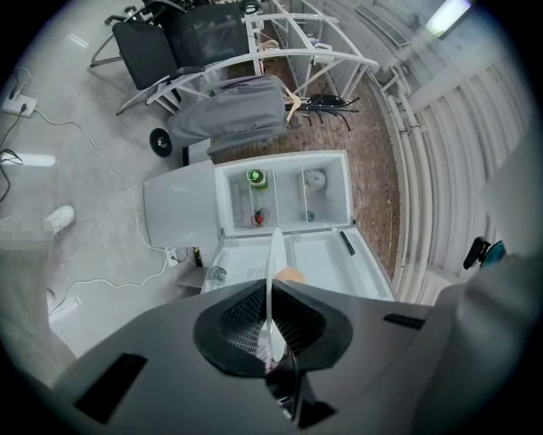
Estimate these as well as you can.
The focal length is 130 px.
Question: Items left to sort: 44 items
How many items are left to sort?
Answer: There are 44 items left to sort.

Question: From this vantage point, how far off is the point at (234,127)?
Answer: About 78.6 centimetres from the camera.

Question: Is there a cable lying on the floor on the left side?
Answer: Yes, a thin white cable runs across the floor there.

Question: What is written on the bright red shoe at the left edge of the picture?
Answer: The shoe at the left edge is white, not red, and no writing can be made out on it.

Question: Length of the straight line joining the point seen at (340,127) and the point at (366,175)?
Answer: Estimated: 60.2 centimetres.

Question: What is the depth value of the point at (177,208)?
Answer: That's 71.3 centimetres.

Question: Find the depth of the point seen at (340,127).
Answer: 115.8 centimetres.

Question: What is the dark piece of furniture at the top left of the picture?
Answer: It is a black chair.

